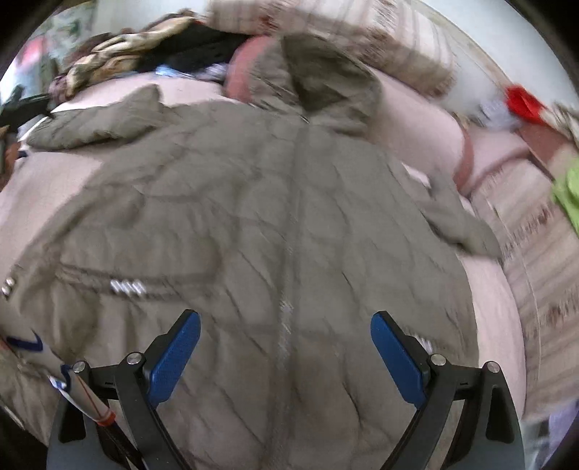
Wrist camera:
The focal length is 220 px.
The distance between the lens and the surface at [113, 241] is 14.1 cm.
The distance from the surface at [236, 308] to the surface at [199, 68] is 67.9 cm.
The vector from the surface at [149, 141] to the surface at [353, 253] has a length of 29.3 cm.
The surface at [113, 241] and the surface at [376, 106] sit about 54.6 cm from each other.
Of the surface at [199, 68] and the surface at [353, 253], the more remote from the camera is the surface at [199, 68].
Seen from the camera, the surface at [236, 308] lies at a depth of 15.4 cm.
